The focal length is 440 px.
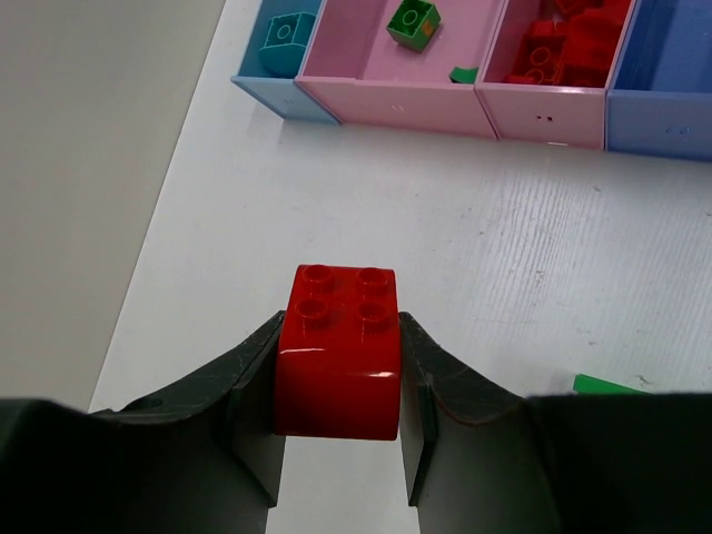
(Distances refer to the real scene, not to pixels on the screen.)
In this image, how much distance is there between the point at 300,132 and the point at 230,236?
0.128m

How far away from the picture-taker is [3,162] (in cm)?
38.4

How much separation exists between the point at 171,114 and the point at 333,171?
241 mm

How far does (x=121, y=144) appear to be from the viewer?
46.8cm

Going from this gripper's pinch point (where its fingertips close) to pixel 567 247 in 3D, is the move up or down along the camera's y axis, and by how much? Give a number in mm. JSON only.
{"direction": "up", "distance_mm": 34}

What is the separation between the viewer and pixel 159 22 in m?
0.469

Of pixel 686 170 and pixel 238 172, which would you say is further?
pixel 238 172

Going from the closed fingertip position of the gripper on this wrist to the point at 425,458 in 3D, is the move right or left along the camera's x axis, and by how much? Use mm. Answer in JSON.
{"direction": "right", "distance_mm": 18}

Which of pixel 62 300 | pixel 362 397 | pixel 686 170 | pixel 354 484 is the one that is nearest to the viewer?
pixel 362 397

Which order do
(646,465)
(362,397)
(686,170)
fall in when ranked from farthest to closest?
(686,170)
(362,397)
(646,465)

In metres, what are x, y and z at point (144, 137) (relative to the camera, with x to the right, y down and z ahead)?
(-0.243, -0.153, 0.487)

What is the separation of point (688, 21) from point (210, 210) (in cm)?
43.3

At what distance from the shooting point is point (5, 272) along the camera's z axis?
40.7cm

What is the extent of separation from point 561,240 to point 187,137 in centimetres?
42.8

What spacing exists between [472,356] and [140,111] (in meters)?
0.432

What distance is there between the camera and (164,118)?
501mm

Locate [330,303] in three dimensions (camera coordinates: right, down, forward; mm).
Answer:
(-8, 8, 124)

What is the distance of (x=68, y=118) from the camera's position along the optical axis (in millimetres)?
418

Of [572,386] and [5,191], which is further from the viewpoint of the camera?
[5,191]

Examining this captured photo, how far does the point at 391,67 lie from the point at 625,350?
0.970ft

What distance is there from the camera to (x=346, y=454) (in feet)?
1.143

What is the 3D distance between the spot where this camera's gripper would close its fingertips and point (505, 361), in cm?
19.4

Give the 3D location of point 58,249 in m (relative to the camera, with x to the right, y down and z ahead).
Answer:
(-0.308, -0.024, 0.441)

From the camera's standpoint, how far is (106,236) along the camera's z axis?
48.0cm

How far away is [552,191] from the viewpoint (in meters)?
0.309

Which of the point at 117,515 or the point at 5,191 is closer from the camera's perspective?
the point at 117,515

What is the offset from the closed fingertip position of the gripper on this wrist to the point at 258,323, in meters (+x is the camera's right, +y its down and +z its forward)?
(-0.090, 0.031, 0.265)
